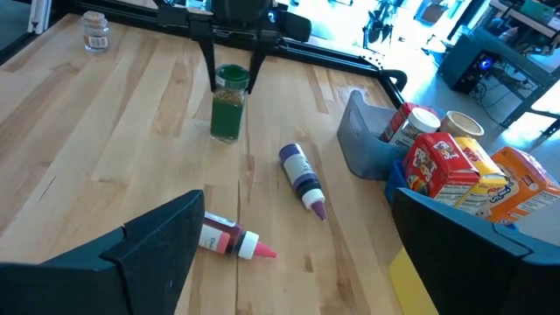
If the green jar slid a bit leftward in the camera's view, would the room between it and the gripper become smaller or larger?
Options: smaller | larger
larger
Turn the image a quarter turn anticlockwise: which of the green jar or the red-capped bottle at (x=224, y=236) is then nearer the left-hand edge?
Options: the green jar | the red-capped bottle
the green jar
